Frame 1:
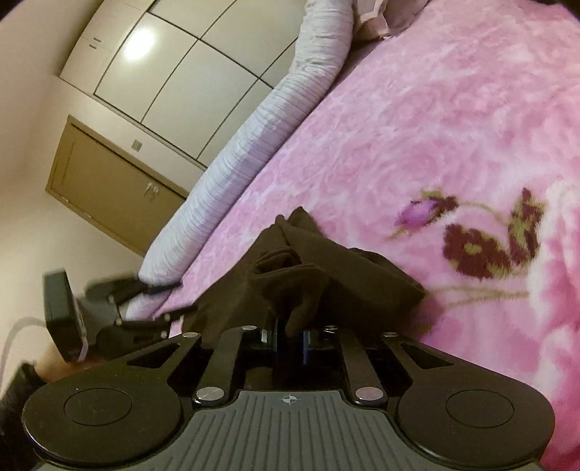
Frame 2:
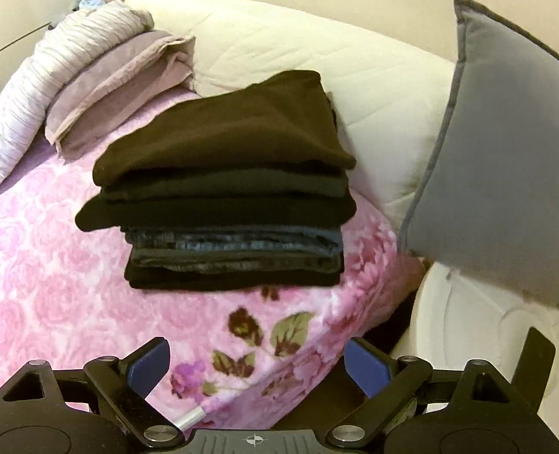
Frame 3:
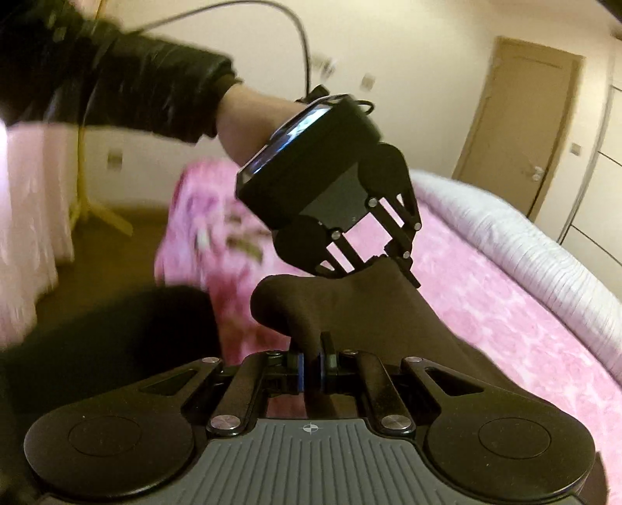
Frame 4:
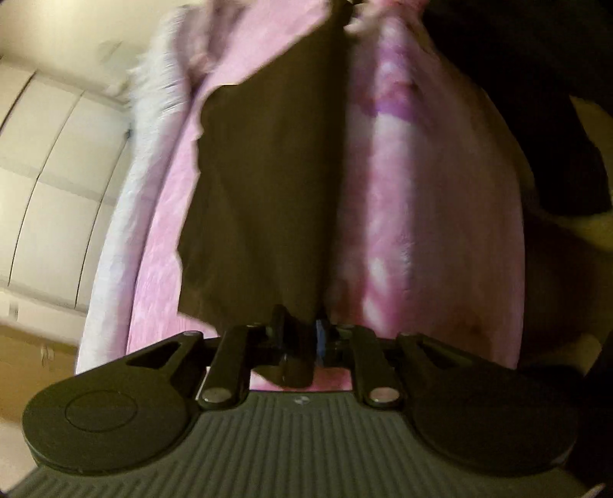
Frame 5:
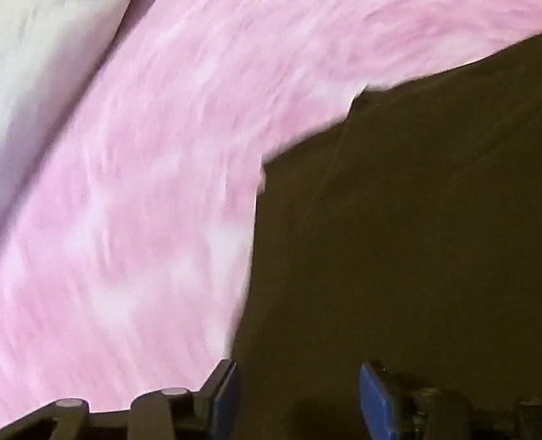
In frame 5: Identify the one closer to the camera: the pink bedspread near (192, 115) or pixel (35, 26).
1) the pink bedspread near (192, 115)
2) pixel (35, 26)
1
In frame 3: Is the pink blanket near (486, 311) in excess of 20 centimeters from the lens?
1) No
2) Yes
2
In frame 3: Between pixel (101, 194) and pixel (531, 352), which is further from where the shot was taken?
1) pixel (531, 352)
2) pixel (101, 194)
2
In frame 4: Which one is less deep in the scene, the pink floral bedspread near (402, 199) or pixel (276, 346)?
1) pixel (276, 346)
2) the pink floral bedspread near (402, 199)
1
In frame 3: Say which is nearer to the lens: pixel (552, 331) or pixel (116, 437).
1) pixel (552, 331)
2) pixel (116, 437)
2
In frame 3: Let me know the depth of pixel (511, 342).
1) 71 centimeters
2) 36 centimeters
2
